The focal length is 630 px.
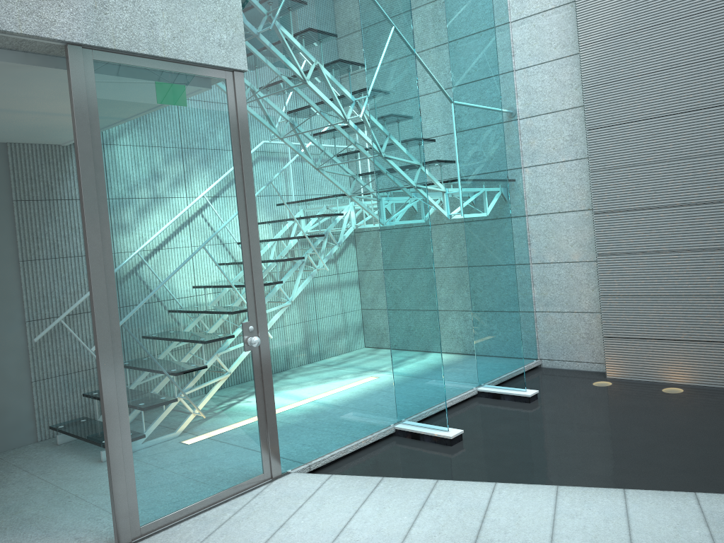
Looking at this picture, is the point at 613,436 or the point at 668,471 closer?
the point at 668,471

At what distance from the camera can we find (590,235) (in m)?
4.89

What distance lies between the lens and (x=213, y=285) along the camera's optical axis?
116 inches

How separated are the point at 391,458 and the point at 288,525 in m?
0.96

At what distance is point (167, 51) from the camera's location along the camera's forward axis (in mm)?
2800

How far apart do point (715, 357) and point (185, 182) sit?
3.61 metres

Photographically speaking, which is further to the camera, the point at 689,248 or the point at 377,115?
the point at 689,248

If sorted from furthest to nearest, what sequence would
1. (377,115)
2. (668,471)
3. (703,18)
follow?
1. (703,18)
2. (377,115)
3. (668,471)

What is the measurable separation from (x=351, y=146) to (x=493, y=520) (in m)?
2.16

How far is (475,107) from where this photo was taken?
4.40 metres

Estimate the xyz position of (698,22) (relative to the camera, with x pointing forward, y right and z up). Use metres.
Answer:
(4.12, 2.21, 1.50)

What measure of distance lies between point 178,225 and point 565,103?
11.1 feet

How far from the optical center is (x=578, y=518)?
2.44 m

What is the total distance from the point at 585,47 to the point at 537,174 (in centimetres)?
105

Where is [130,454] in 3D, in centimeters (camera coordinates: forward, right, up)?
(260, -96, -85)

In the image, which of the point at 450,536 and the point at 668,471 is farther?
the point at 668,471

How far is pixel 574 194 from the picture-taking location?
4954mm

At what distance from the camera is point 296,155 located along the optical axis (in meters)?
3.37

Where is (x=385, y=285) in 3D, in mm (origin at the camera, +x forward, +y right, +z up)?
(3852, 146, -218)

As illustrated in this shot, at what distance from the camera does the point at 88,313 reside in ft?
14.7

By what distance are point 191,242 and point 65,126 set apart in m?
1.56

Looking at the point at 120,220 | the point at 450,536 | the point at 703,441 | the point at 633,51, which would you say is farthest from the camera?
the point at 633,51

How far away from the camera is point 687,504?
2.48m
